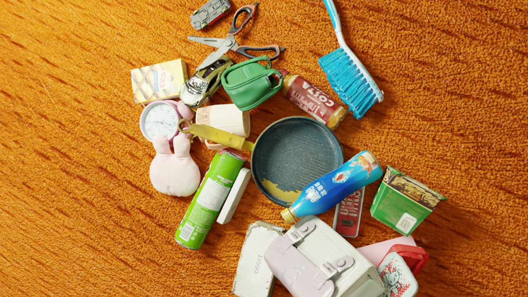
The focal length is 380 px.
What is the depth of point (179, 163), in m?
0.849
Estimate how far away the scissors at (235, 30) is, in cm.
87.0
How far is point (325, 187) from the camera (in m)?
0.731
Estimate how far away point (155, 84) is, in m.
0.911
